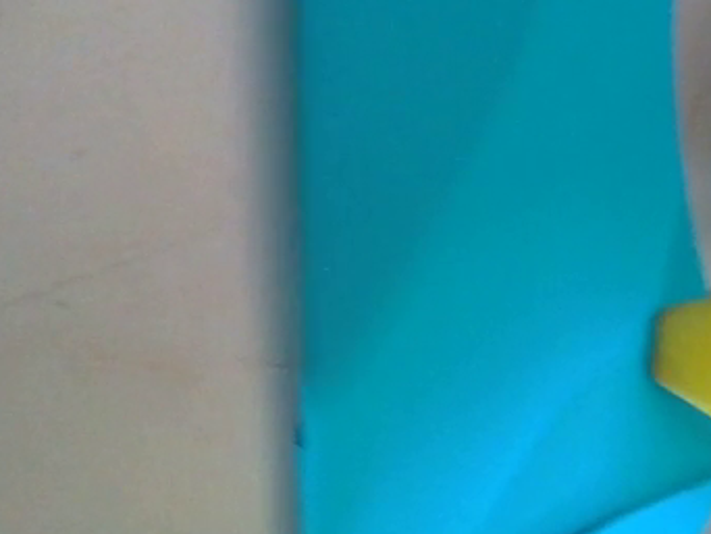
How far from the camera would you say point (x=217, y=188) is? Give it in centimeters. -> 8.5
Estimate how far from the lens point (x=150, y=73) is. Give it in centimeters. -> 7.8
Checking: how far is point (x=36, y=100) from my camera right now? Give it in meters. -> 0.071
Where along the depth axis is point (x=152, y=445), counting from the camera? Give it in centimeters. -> 8.5
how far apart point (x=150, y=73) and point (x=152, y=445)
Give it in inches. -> 1.4
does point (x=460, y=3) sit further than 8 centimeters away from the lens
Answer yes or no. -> Yes.
